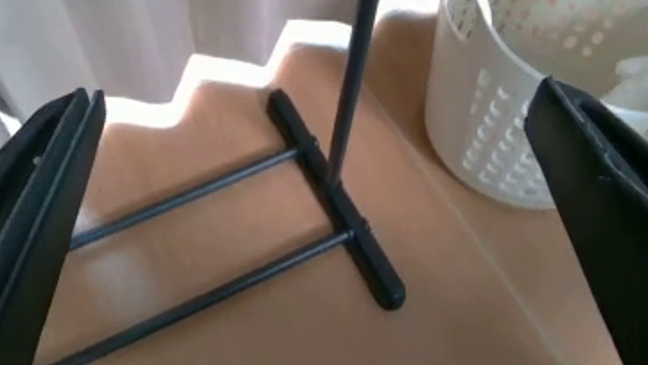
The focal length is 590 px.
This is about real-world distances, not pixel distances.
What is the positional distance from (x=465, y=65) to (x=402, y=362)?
41.2 centimetres

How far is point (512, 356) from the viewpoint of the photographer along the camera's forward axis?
867 mm

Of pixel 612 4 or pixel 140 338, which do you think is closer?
pixel 140 338

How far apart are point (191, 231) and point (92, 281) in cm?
16.3

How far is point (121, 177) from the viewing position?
95.4cm

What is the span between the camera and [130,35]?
817 millimetres

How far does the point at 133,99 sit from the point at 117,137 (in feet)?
0.24

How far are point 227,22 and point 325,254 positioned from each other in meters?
0.41

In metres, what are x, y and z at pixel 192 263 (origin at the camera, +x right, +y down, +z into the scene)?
(-0.201, 0.121, 0.892)

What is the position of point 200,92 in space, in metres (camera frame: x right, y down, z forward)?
(-0.227, -0.164, 1.049)

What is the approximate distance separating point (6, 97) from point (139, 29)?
204 millimetres

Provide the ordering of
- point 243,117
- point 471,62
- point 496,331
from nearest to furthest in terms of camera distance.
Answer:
point 471,62 < point 496,331 < point 243,117

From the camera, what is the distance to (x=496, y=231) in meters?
0.96

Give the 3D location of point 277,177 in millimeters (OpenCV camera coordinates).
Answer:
(-80, -10, 975)

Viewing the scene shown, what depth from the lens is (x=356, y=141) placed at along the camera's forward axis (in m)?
1.03

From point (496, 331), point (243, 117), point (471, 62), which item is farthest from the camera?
point (243, 117)

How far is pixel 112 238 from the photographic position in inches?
35.36

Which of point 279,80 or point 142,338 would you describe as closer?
point 142,338

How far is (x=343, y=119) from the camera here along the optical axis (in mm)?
759

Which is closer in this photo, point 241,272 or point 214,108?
point 241,272

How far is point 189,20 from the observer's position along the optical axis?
939 mm

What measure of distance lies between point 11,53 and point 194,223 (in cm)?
36.6

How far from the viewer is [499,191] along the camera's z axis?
93.6 cm
